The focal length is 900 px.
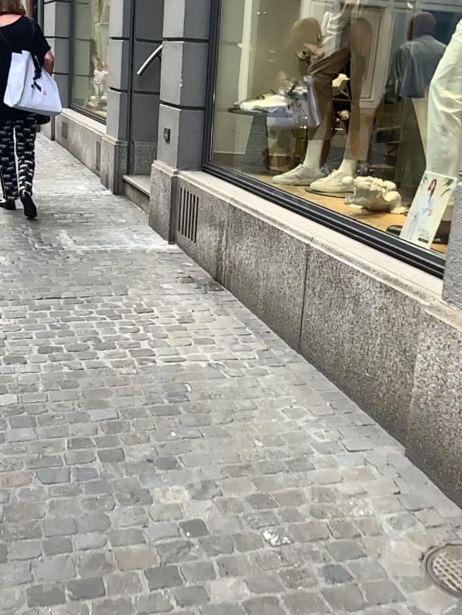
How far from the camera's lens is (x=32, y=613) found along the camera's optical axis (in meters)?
2.10

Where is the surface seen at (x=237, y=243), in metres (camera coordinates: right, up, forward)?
(0.03, 0.32, 4.58)

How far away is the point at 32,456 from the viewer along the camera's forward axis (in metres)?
2.87

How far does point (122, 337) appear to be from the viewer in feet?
13.1

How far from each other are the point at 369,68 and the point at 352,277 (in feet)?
6.38

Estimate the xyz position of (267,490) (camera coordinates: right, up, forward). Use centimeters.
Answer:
(11, -55, 274)

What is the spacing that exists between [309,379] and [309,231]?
26.8 inches

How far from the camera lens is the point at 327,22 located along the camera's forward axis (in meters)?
4.91

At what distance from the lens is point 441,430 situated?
111 inches

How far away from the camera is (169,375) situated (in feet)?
11.8

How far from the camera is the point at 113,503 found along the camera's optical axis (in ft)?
8.60

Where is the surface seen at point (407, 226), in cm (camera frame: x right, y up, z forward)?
(72, 33, 364)

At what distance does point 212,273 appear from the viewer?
495cm

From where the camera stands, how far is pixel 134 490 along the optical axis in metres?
2.70
